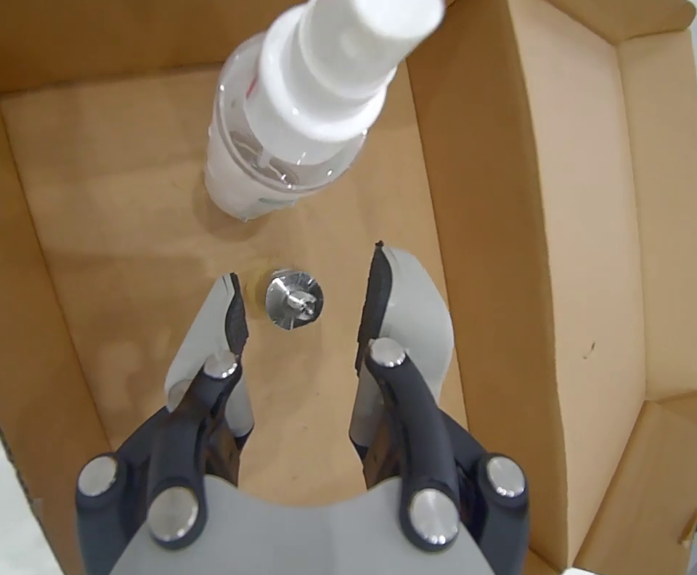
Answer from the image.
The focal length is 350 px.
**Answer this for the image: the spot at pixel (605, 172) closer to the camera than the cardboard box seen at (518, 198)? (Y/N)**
N

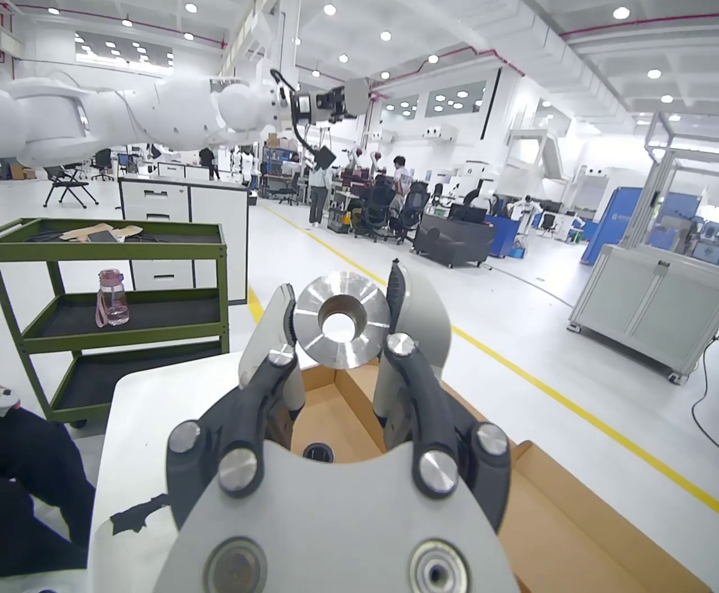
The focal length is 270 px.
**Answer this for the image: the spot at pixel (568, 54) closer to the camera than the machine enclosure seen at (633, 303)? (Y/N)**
N

